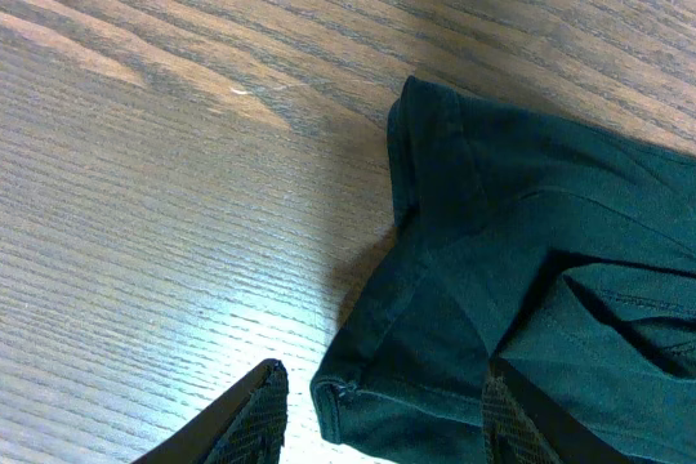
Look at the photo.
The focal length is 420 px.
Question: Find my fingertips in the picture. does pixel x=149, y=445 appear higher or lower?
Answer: lower

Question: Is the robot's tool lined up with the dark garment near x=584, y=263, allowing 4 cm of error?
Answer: no

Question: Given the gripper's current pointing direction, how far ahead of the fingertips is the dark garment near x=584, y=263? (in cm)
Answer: 7.7 cm

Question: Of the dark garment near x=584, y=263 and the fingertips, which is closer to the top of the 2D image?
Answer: the dark garment near x=584, y=263

